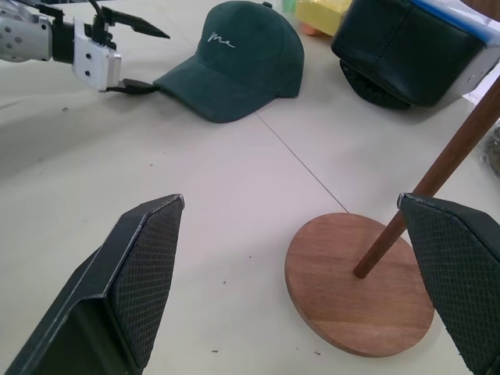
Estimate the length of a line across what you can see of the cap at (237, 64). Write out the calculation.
Real size ~ 14.6 cm
Opposite edges: (201, 36), (278, 97)
Size in pixels = sqrt((278 - 201)**2 + (97 - 36)**2) = 98 px
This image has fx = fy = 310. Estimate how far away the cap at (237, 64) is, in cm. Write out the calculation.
Depth = focal length * real size / size in pixels = 310 * 14.6 / 98 = 46.2 cm
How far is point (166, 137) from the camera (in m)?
0.401
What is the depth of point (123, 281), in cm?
6.1
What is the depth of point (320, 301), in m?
0.277
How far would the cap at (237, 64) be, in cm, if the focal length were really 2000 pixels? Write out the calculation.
Depth = focal length * real size / size in pixels = 2000 * 14.6 / 98 = 298.0 cm
